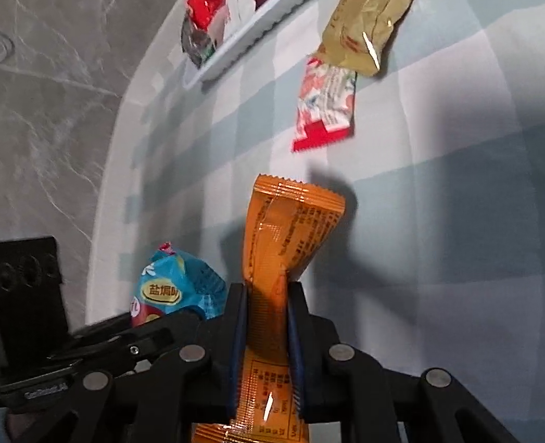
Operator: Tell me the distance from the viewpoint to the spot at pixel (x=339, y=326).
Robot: Approximately 15.3 centimeters.
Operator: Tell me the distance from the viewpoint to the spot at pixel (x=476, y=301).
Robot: Approximately 10.1 centimeters.
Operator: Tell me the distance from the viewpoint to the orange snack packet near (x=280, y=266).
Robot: Approximately 12.6 centimeters.
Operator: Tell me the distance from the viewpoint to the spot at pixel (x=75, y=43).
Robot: Approximately 46.6 centimeters.
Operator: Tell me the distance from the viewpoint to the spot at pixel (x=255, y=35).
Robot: Approximately 25.7 centimeters.
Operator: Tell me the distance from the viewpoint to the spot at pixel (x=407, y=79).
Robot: Approximately 13.8 centimeters.
